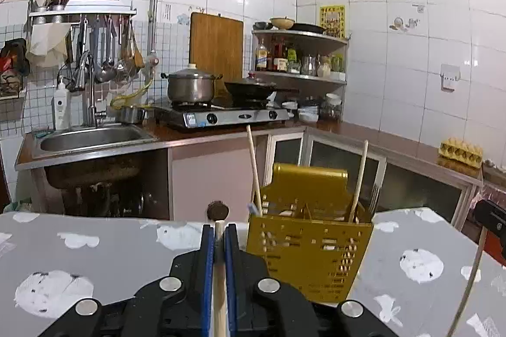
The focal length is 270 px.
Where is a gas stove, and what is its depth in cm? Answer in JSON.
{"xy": [183, 117], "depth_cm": 116.9}
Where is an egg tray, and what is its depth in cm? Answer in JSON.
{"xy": [448, 150], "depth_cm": 109.6}
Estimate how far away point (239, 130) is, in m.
1.320
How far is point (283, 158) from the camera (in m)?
1.558
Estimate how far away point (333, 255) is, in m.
0.291
